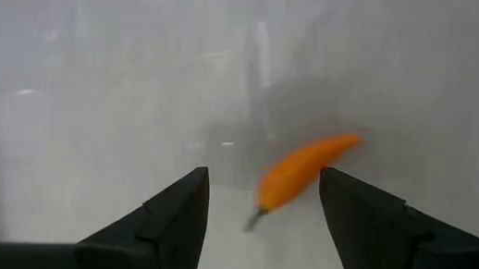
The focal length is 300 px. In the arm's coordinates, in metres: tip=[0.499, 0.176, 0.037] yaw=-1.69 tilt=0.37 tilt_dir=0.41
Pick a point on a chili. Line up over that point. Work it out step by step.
Chili: pixel (302, 171)
Going straight down, the gripper lands at: (273, 175)
Error right in the picture ≈ 0.012 m
Error up in the picture ≈ 0.001 m
Picture right, in the arm's axes = (cos(yaw), sin(yaw)) = (cos(-1.69), sin(-1.69)) = (-0.119, -0.993)
Picture up, in the arm's axes = (-sin(yaw), cos(yaw)) = (0.993, -0.119)
Move = error right × picture right + error up × picture up = 0.012 × (-0.119, -0.993) + 0.001 × (0.993, -0.119) = (0.000, -0.012) m
Target = tip + move = (0.499, 0.176) + (0.000, -0.012) = (0.499, 0.164) m
Length of the move = √(0.000² + (-0.012)²) = 0.012 m
Lined up already (within 0.02 m)? 0.012 < 0.02, so yes
